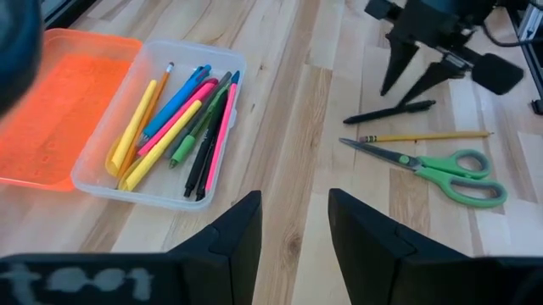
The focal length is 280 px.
Prompt: In the picture, if the green scissors slid a little to the right, would the sideways gap between the green scissors and the black pen near (x=214, y=126) widen?
Response: yes

Prompt: If the photo were read like a map with north at the top, which of the pink pen near (x=208, y=85) or the green scissors would be further north?
Response: the pink pen

Prompt: Measured horizontally, which is nearer the right border of the photo: the pink pen near (x=208, y=85) or the green scissors?
Response: the green scissors

Prompt: If a horizontal line swept down the image from its top edge, which would it touch first, the green scissors or the pink pen near (x=208, y=85)?
Response: the pink pen

Prompt: A gripper heading camera-left to come level with the pink pen near (x=208, y=85) halts here. Which error is this, stopped short or overshot?
Response: stopped short

Prompt: Scanning the gripper right-to-left across the camera view, does it line up with the black pen near (x=214, y=126) before or after crossing where it is now?
Response: after

